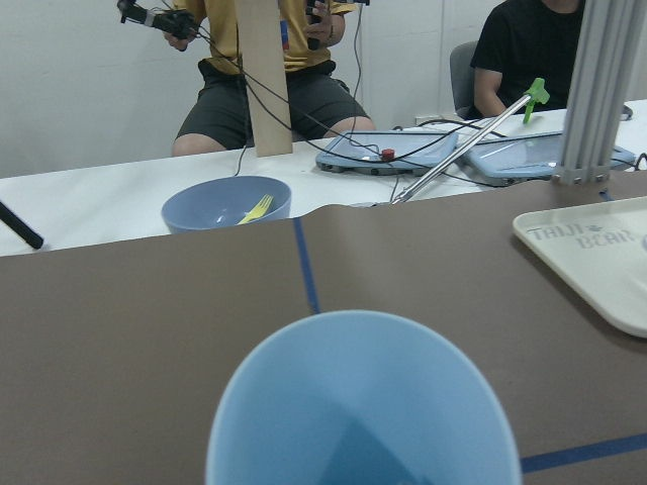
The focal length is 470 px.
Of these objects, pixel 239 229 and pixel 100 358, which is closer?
pixel 100 358

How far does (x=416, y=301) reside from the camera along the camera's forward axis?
448 mm

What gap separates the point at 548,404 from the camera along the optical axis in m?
0.33

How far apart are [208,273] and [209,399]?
0.616 ft

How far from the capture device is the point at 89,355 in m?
0.42

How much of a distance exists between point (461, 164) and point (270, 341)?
0.90 meters

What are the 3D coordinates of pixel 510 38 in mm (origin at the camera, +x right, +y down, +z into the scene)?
(648, -720, 1635)

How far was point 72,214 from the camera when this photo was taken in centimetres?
95.7

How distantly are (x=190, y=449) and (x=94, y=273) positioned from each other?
30.0 centimetres

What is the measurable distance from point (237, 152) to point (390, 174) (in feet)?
1.48

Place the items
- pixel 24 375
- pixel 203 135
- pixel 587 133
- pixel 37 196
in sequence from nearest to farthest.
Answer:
pixel 24 375
pixel 587 133
pixel 37 196
pixel 203 135

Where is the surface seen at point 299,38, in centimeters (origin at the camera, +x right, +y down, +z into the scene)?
(-7.6, -65.0, 148.1)

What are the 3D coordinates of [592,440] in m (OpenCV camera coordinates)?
(0.174, 0.127, 0.304)

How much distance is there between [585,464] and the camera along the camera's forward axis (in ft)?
0.95

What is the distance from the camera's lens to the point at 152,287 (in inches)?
19.97

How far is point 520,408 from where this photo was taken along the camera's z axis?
0.33 meters

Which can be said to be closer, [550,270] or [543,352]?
[543,352]

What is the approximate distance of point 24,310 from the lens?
1.602ft

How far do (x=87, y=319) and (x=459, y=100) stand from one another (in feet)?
5.56

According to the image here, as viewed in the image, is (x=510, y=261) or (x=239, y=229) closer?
(x=510, y=261)

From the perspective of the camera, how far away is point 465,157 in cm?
99.9

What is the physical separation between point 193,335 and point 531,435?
286 millimetres

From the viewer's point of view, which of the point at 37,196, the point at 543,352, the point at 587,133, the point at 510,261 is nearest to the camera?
the point at 543,352
